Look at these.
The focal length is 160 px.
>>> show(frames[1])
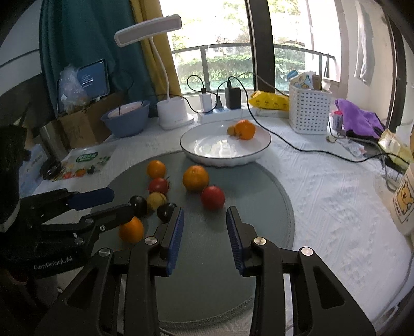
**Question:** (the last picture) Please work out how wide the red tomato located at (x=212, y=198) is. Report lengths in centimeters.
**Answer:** 3.0 centimetres.

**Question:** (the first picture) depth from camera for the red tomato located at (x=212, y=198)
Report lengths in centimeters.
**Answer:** 19.3 centimetres.

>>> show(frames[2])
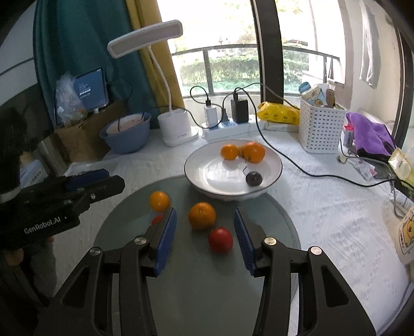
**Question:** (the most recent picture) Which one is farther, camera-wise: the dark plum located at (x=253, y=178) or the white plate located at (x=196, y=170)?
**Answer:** The white plate.

